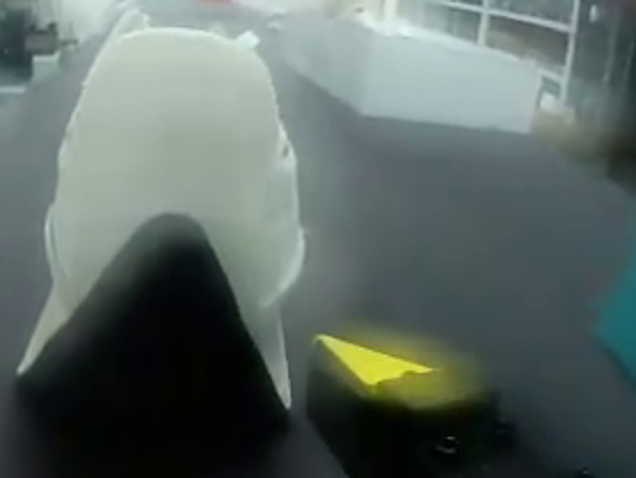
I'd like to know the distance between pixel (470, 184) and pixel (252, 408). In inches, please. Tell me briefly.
Somewhere around 12.5 in.
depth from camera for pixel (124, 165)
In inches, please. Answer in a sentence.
Pixel (124, 165) sits about 4.2 in away.
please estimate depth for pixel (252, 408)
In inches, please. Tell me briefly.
Approximately 6.2 in.
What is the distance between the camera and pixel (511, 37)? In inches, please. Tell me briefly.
Close to 145.4 in.
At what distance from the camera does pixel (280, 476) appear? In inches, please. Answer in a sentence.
The depth is 5.5 in.
